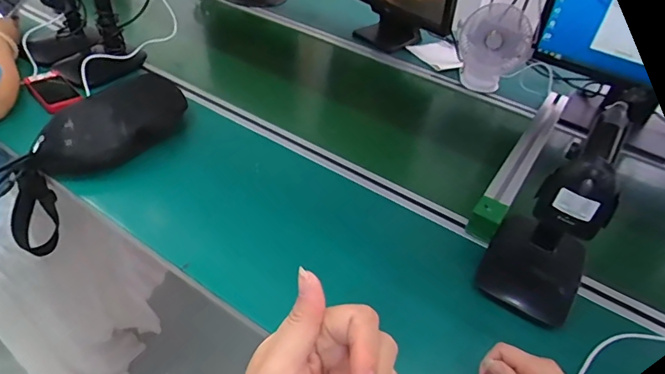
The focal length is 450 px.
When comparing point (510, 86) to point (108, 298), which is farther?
point (108, 298)

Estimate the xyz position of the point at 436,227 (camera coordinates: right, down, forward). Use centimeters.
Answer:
(16.0, 6.3, 69.6)

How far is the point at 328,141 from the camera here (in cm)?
108.2

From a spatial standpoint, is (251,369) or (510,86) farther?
(510,86)

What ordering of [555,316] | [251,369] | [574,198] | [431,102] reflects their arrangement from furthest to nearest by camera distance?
1. [431,102]
2. [555,316]
3. [574,198]
4. [251,369]

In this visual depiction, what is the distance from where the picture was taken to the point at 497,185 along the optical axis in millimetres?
873

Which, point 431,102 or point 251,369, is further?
point 431,102

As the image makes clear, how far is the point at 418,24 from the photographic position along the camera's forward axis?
3.850 feet

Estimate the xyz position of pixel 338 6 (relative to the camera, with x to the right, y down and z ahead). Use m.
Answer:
(0.019, -0.558, 1.399)

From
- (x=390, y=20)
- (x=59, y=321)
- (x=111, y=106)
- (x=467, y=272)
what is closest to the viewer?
(x=467, y=272)

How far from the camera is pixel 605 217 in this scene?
0.449 meters

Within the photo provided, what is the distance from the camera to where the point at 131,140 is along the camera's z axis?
0.715m

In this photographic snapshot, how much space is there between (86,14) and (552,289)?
1.084 meters

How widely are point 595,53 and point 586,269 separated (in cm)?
42.5

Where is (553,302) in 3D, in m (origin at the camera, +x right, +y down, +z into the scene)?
(0.275, 0.144, 0.562)

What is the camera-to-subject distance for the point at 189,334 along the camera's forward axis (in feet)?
4.079

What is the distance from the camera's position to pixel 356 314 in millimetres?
258

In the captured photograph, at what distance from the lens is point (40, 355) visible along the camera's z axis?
3.222 feet

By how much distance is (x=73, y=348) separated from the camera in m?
1.034

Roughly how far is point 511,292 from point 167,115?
2.054ft

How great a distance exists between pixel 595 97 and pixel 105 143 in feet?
3.064

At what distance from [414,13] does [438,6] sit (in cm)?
8.7

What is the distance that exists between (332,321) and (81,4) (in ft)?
3.483
